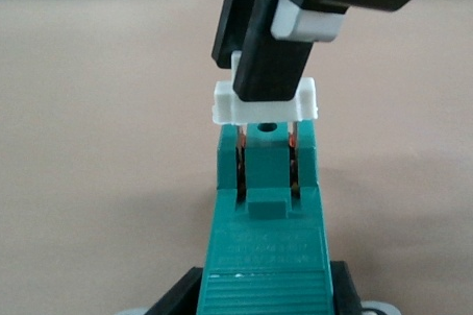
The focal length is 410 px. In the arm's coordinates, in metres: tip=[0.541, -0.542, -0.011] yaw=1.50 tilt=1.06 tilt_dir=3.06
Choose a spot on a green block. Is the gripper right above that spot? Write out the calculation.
Green block: pixel (266, 294)
Where the gripper would land: (267, 284)
Offset right in the image ≈ 0.002 m
Offset up in the image ≈ -0.029 m
Image right, in the arm's axes = (cos(yaw), sin(yaw)) = (cos(1.50), sin(1.50)) = (0.071, 0.997)
Image up, in the arm's axes = (-sin(yaw), cos(yaw)) = (-0.997, 0.071)
Move = offset right · image right + offset up · image up = 0.002 · (0.071, 0.997) + (-0.029) · (-0.997, 0.071) = (0.029, 0.000) m
Goal = tip + move = (0.541, -0.542) + (0.029, 0.000) = (0.570, -0.542) m
Length of the move = √(0.029² + 0.000²) = 0.029 m
Lined up (within 0.02 m)? 0.029 ≥ 0.02, so no
